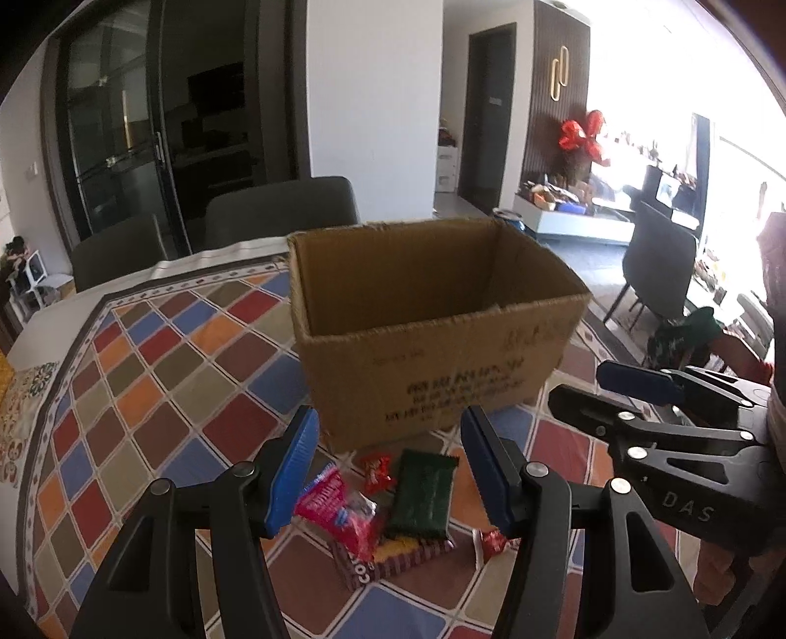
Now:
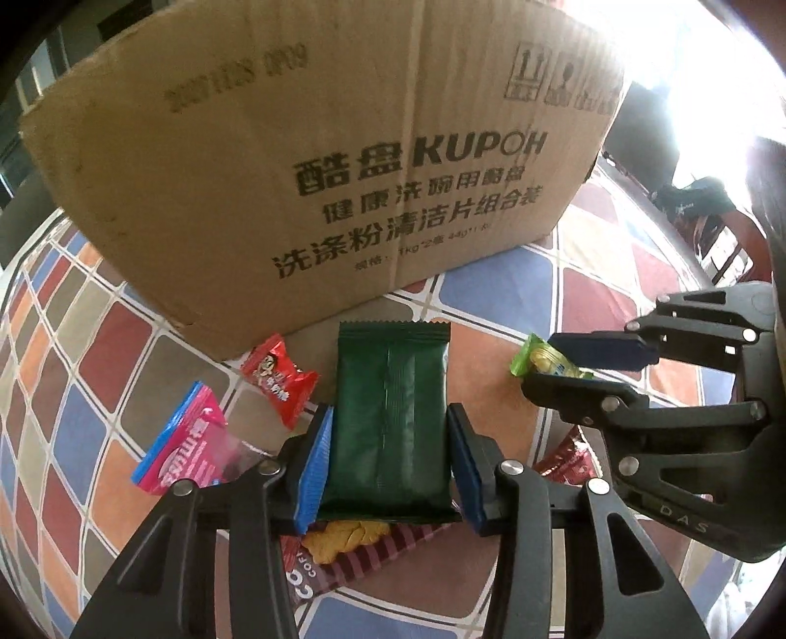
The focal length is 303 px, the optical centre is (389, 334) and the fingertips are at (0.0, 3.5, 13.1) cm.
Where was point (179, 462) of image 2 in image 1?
[322, 497]
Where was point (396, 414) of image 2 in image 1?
[427, 493]
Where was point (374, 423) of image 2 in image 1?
[416, 495]
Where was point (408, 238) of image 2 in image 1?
[447, 408]
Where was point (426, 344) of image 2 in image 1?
[445, 466]
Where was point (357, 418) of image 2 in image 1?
[408, 491]
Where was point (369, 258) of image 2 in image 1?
[427, 416]
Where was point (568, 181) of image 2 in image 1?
[541, 372]
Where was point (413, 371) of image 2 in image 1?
[438, 477]
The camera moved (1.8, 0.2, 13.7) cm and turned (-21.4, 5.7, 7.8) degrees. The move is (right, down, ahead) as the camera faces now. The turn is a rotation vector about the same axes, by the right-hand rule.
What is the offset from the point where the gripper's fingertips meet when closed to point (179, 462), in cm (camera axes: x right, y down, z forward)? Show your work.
Same point in image 1: (322, 497)
Lens distortion: too large to triangulate
Estimated depth ≈ 8.8 cm
Right of the camera ≈ -8.1 cm
Down from the camera ≈ 4.9 cm
From the fingertips = (right, down, depth) - fingertips = (-8.1, 4.9, 8.8) - (0.0, 3.5, 13.1) = (-8.1, 1.4, -4.3) cm
Is that point where the fingertips would close? no
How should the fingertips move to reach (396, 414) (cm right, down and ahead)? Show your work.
Same point in image 1: (427, 493)
Lens distortion: too large to triangulate
Estimated depth ≈ 11.6 cm
Right of the camera = (x - centre x) · depth / focal length = (396 - 389) · 11.6 / 303 = 0.3 cm
Down from the camera = (y - centre y) · depth / focal length = (414 - 334) · 11.6 / 303 = 3.1 cm
From the fingertips = (right, down, depth) - fingertips = (0.3, 3.1, 11.6) - (0.0, 3.5, 13.1) = (0.3, -0.4, -1.5) cm
Is that point where the fingertips would close? yes
